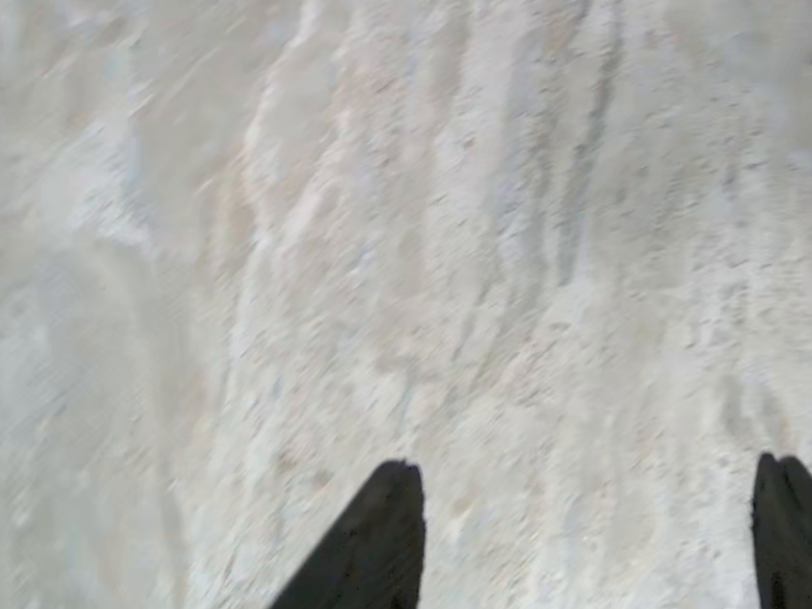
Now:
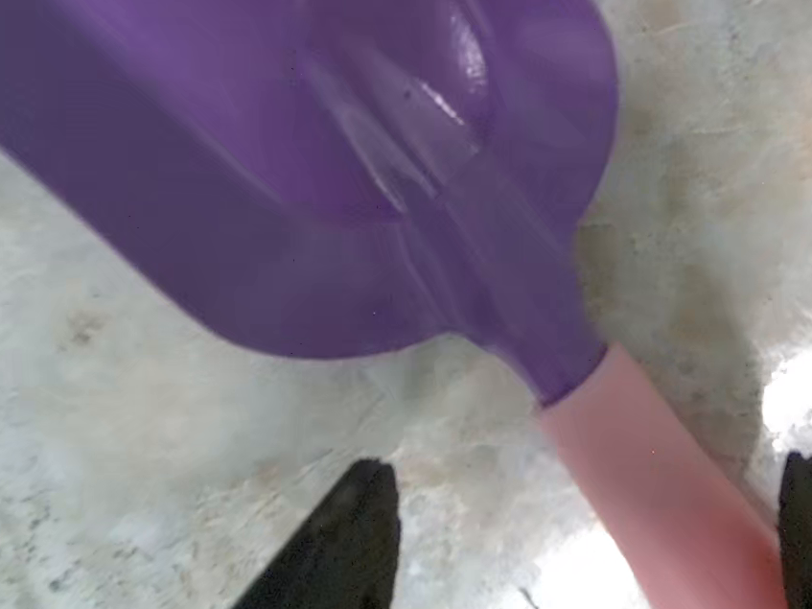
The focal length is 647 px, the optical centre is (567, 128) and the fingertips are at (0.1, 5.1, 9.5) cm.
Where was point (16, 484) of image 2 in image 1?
[754, 111]
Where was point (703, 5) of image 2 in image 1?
out of view
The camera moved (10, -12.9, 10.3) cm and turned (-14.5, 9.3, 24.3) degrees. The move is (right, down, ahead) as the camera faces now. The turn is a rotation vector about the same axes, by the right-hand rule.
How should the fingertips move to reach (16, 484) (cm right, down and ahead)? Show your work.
In image 1: (754, 111)
Lens distortion: small
Corrected for the turn = (754, 111) rotated by (14.5, -9.3, -24.3) degrees = (595, -106)
Disparity in y = -106 - 484 = -590 px
Pixels from centre = -106 - 128 = -234 px
Depth = (focal length * move down - pixels from centre * move ahead) / disparity = (647 * (-12.9) - (-234) * 10.3) / (-590) = (-8346.3 - (-2410.2)) / (-590) = -5936.1 / (-590) = 10.1 cm
Right of the camera ≈ -8.6 cm
Down from the camera ≈ 5.2 cm
From the fingertips = (right, down, depth) - fingertips = (-8.6, 5.2, 10.1) - (0.1, 5.1, 9.5) = (-8.7, 0.1, 0.6) cm
If I closed now, would that point be between the fingertips? no
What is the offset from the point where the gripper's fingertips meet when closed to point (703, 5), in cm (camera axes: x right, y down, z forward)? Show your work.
In image 1: out of view, so can't triangulate
Depth ≈ 10.5 cm
Right of the camera = (x - centre x) * depth / focal length = (703 - 567) * 10.5 / 647 = 2.2 cm
Down from the camera = (y - centre y) * depth / focal length = (5 - 128) * 10.5 / 647 = -2.0 cm
From the fingertips = (right, down, depth) - fingertips = (2.2, -2.0, 10.5) - (0.1, 5.1, 9.5) = (2.1, -7.1, 1.0) cm
If I closed now, would that point be between the fingertips? no
